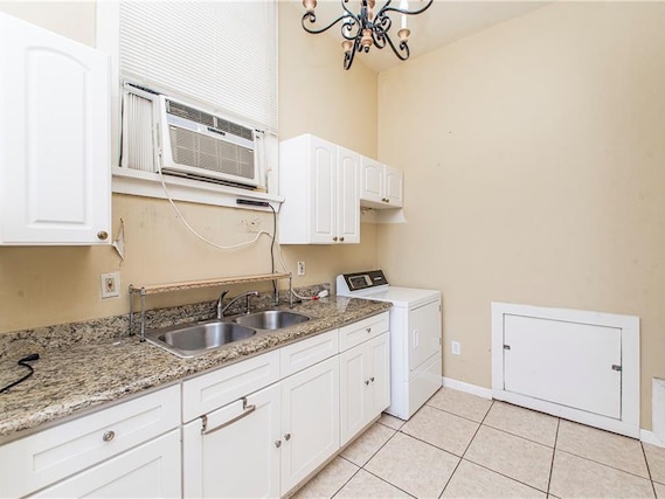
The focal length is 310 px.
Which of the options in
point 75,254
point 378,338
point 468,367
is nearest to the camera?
point 75,254

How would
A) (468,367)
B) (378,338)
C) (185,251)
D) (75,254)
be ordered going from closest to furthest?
(75,254) → (185,251) → (378,338) → (468,367)

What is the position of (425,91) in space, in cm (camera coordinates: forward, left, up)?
(297, -90, 152)

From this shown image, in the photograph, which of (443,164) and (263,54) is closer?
(263,54)

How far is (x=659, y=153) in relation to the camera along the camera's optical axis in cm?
195

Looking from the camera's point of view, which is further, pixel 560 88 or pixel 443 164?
pixel 443 164

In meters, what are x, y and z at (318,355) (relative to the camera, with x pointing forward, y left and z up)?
(1.72, 0.07, -0.58)

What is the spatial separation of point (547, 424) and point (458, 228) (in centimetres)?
162

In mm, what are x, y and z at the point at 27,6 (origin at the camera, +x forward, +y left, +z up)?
(1336, 1254, 1002)

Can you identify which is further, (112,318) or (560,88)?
(560,88)

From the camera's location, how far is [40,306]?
135 cm

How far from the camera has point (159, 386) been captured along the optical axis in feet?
3.64

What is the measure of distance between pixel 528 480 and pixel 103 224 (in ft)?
8.07

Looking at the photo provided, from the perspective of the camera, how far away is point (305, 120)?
8.39ft

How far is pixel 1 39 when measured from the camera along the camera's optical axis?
106 cm

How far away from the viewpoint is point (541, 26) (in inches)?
93.0

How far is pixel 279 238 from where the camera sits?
2.33 m

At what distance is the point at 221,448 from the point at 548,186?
2694 millimetres

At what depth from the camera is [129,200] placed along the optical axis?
5.19 ft

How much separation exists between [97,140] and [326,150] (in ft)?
4.65

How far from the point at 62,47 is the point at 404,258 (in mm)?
2725

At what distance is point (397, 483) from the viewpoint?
5.61 feet

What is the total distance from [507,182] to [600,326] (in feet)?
4.08
